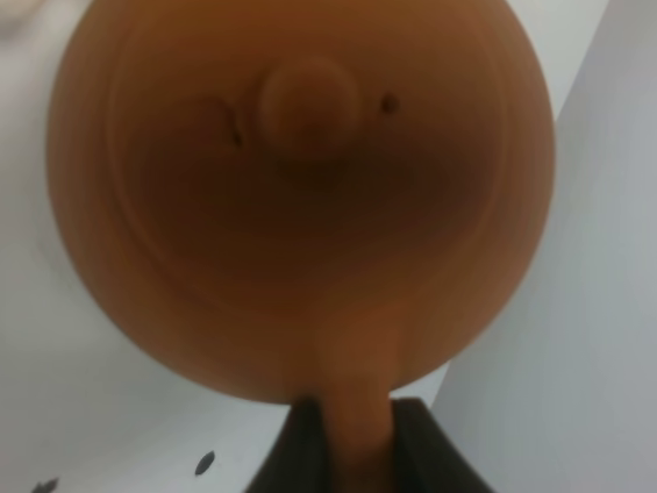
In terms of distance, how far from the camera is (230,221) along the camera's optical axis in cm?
16.5

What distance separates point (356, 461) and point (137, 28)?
109 mm

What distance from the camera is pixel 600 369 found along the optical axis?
414 mm

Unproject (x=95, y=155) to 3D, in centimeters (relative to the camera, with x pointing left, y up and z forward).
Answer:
(5.2, 2.1, 16.0)

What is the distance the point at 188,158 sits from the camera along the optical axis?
166 mm

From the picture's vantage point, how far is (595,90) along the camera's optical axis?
432 mm

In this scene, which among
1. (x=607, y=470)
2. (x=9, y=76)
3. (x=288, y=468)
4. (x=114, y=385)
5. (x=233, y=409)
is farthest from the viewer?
(x=607, y=470)

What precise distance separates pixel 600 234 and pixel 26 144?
343 millimetres

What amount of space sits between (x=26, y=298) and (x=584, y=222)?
337 millimetres

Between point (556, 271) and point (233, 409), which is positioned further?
point (556, 271)

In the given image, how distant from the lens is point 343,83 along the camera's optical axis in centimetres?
17.6

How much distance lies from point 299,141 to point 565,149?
30.4 cm

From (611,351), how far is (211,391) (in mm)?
258

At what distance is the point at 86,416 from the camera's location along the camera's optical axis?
0.704 ft

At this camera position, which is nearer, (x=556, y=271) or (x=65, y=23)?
(x=65, y=23)

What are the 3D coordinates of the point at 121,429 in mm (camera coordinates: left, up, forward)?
(66, -59, 228)

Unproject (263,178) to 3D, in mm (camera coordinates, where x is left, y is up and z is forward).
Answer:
(16, 17, 172)

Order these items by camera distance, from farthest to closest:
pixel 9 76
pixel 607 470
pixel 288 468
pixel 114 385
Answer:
pixel 607 470, pixel 114 385, pixel 9 76, pixel 288 468

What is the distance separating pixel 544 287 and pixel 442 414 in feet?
0.357

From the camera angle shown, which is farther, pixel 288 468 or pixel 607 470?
pixel 607 470

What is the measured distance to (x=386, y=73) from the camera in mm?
177

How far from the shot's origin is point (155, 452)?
0.244 metres

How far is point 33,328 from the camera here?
18.9 cm
